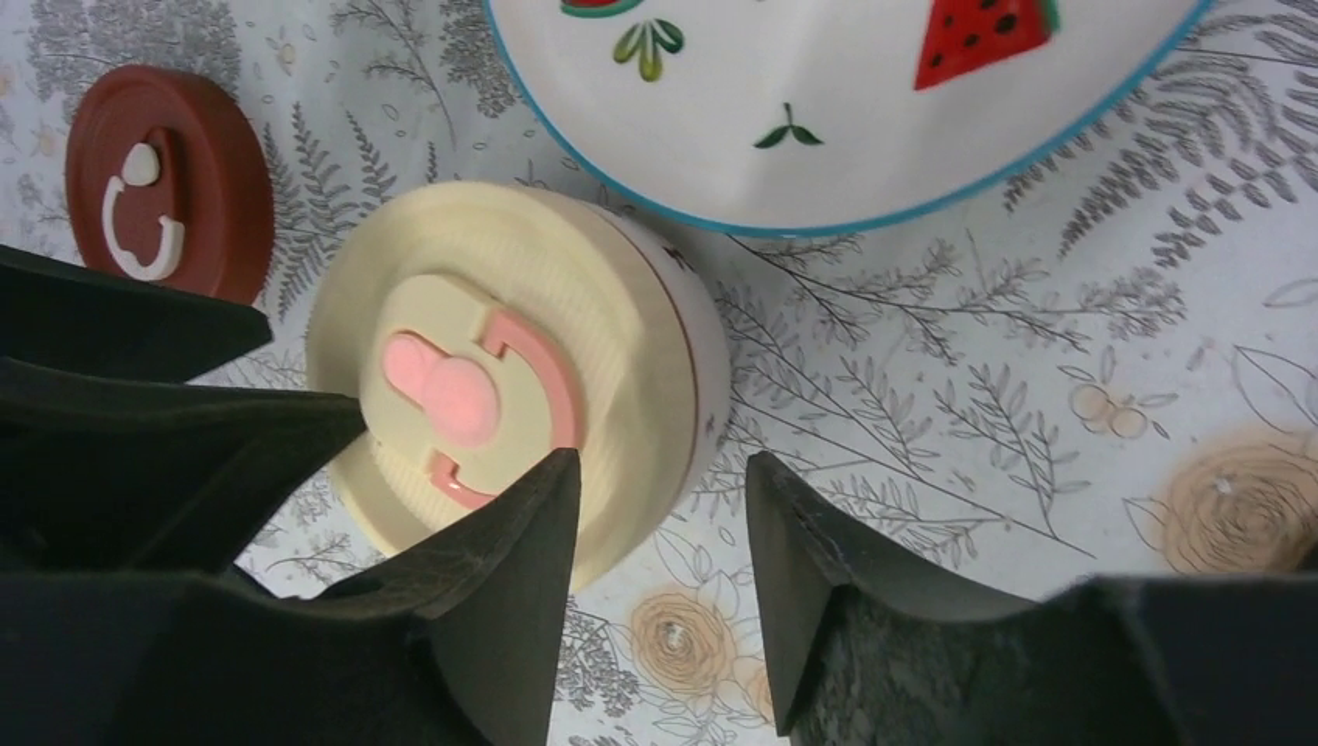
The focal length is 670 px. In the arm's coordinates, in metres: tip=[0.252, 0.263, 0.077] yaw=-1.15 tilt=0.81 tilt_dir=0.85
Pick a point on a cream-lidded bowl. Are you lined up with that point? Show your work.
Cream-lidded bowl: at (515, 330)
Where the gripper would land if it went straight down: (702, 438)
Error right in the picture: about -0.042 m
Error up in the picture: about 0.028 m
Picture right, in the arm's axes = (cos(yaw), sin(yaw)) = (cos(-1.15), sin(-1.15)) = (0.408, -0.913)
Picture up, in the arm's axes = (-sin(yaw), cos(yaw)) = (0.913, 0.408)
Move = error right * picture right + error up * picture up = -0.042 * (0.408, -0.913) + 0.028 * (0.913, 0.408) = (0.008, 0.050) m
New position = tip + move = (0.252, 0.263) + (0.008, 0.050) = (0.260, 0.313) m
Length of the move = sqrt(0.008^2 + 0.050^2) = 0.051 m
Lined up (within 0.02 m)? 0.051 >= 0.02, so no
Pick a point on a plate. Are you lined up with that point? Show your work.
Plate: at (781, 117)
Where the gripper would land if it went straight down: (702, 438)
Error right in the picture: about 0.009 m
Error up in the picture: about 0.085 m
Picture right, in the arm's axes = (cos(yaw), sin(yaw)) = (cos(-1.15), sin(-1.15)) = (0.408, -0.913)
Picture up, in the arm's axes = (-sin(yaw), cos(yaw)) = (0.913, 0.408)
Move = error right * picture right + error up * picture up = 0.009 * (0.408, -0.913) + 0.085 * (0.913, 0.408) = (0.081, 0.026) m
New position = tip + move = (0.252, 0.263) + (0.081, 0.026) = (0.333, 0.289) m
Length of the move = sqrt(0.081^2 + 0.026^2) = 0.085 m
Lined up (within 0.02 m)? 0.085 >= 0.02, so no
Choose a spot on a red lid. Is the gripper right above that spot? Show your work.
Red lid: at (167, 177)
Where the gripper would land if it went straight down: (702, 438)
Error right in the picture: about -0.249 m
Error up in the picture: about 0.085 m
Picture right, in the arm's axes = (cos(yaw), sin(yaw)) = (cos(-1.15), sin(-1.15)) = (0.408, -0.913)
Picture up, in the arm's axes = (-sin(yaw), cos(yaw)) = (0.913, 0.408)
Move = error right * picture right + error up * picture up = -0.249 * (0.408, -0.913) + 0.085 * (0.913, 0.408) = (-0.024, 0.262) m
New position = tip + move = (0.252, 0.263) + (-0.024, 0.262) = (0.228, 0.525) m
Length of the move = sqrt((-0.024)^2 + 0.262^2) = 0.263 m
Lined up (within 0.02 m)? 0.263 >= 0.02, so no
